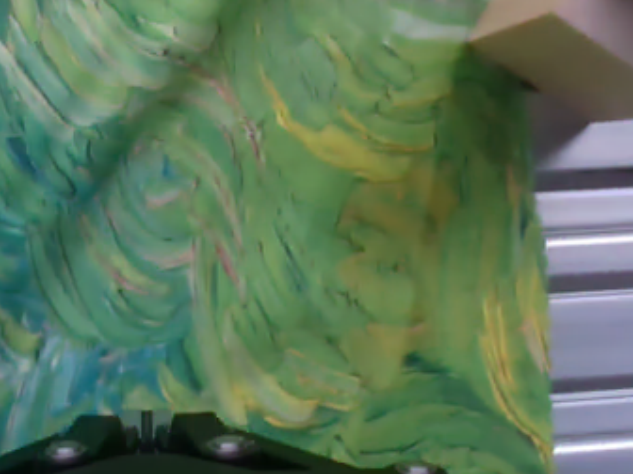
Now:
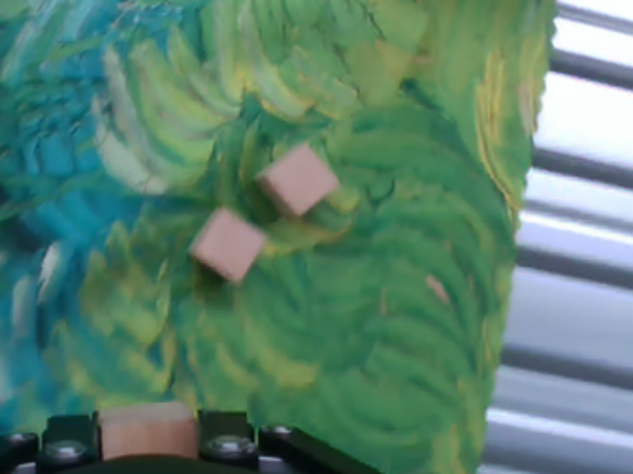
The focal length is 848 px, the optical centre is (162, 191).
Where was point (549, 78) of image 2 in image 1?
[551, 305]
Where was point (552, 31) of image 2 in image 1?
[544, 260]
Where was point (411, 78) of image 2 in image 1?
[412, 351]
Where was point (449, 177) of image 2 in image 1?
[474, 435]
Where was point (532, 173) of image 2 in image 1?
[556, 406]
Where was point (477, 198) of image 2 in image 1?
[506, 450]
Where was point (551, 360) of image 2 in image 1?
out of view
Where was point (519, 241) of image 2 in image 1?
out of view
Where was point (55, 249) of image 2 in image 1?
out of view
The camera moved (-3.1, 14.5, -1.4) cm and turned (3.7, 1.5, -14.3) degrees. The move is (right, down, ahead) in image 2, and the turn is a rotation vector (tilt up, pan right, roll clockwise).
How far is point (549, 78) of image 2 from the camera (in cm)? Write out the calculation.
In image 1: (551, 305)
Lens distortion: small
Corrected for the turn = (551, 305) rotated by (-3.7, -1.5, 14.3) degrees = (483, 450)
Shift in y = 450 - 78 = 372 px
Pixels from centre = 450 - 191 = 259 px
Depth = (focal length × move down - pixels from centre × move ahead) / shift = (848 × 14.5 - 259 × (-1.4)) / 372 = (12296 - (-362.6)) / 372 = 12658.6 / 372 = 34.0 cm
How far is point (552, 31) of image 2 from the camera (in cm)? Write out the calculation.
In image 1: (544, 260)
Lens distortion: small
Corrected for the turn = (544, 260) rotated by (-3.7, -1.5, 14.3) degrees = (486, 404)
Shift in y = 404 - 31 = 373 px
Pixels from centre = 404 - 191 = 213 px
Depth = (focal length × move down - pixels from centre × move ahead) / shift = (848 × 14.5 - 213 × (-1.4)) / 373 = (12296 - (-298.2)) / 373 = 12594.2 / 373 = 33.8 cm
